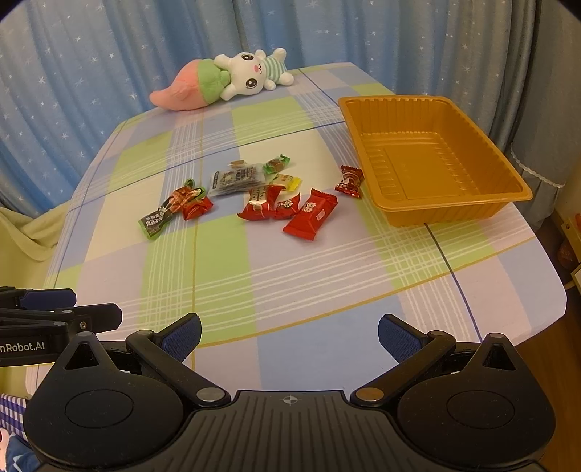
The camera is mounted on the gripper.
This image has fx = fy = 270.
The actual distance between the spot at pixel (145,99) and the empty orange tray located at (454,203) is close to 37.5 inches.
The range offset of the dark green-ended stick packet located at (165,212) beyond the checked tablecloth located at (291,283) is 3.0 inches.
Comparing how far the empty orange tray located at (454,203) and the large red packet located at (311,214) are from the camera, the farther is the large red packet.
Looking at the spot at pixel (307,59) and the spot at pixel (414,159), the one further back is the spot at pixel (307,59).
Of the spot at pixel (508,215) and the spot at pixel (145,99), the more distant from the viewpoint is the spot at pixel (145,99).
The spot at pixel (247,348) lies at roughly 10.1 inches from the camera.
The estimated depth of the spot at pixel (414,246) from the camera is 11.5 inches.
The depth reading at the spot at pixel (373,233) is 12.3 inches.
